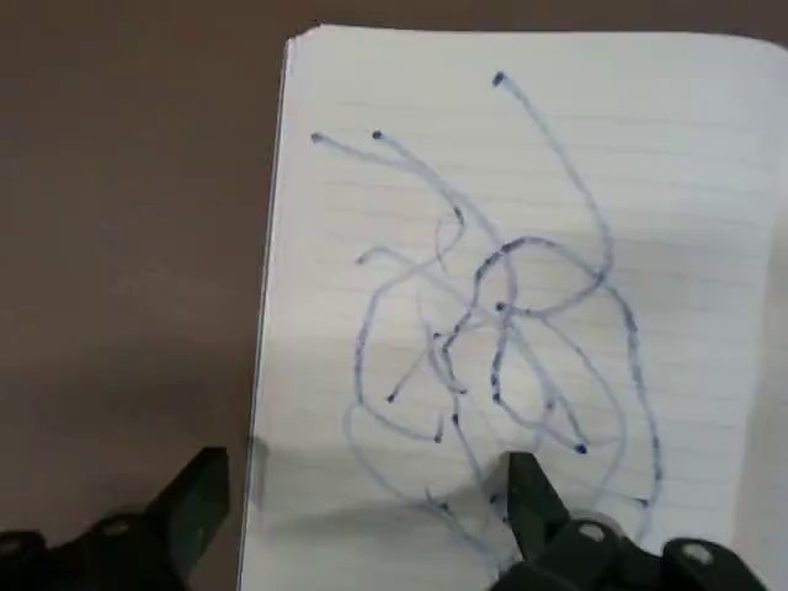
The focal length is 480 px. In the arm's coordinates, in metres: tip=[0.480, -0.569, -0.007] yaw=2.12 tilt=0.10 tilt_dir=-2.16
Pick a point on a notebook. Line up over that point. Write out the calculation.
Notebook: pixel (523, 222)
Going straight down, the gripper lands at: (371, 457)
Error right in the image ≈ 0.047 m
Error up in the image ≈ 0.075 m
Image right, in the arm's axes = (cos(yaw), sin(yaw)) = (cos(2.12), sin(2.12)) = (-0.522, 0.853)
Image up, in the arm's axes = (-sin(yaw), cos(yaw)) = (-0.853, -0.522)
Move = error right × image right + error up × image up = 0.047 × (-0.522, 0.853) + 0.075 × (-0.853, -0.522) = (-0.089, 0.001) m
New position = tip + move = (0.480, -0.569) + (-0.089, 0.001) = (0.391, -0.568) m
Length of the move = √((-0.089)² + 0.001²) = 0.089 m
Already lined up (within 0.02 m)? 0.089 ≥ 0.02, so no
